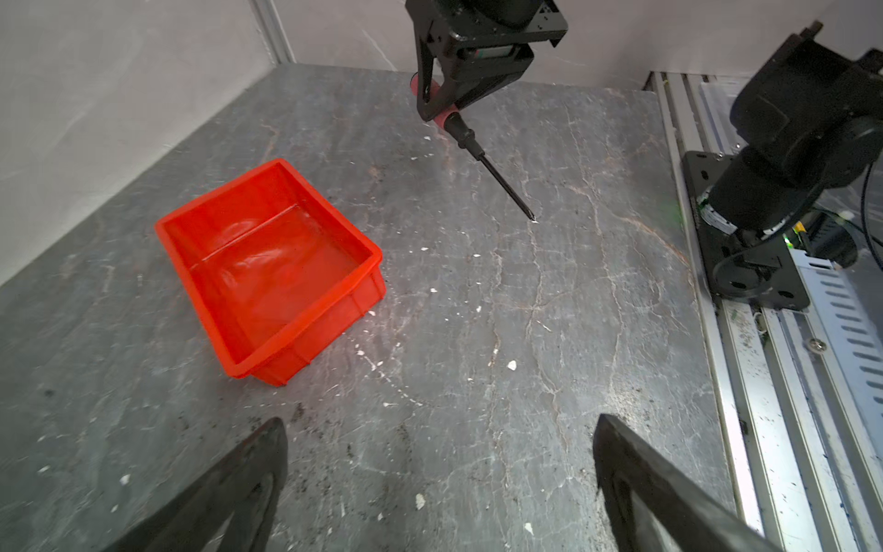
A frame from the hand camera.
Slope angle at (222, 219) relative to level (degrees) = 90
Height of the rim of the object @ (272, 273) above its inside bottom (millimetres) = 60
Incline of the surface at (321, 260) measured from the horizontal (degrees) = 3
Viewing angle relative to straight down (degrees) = 36
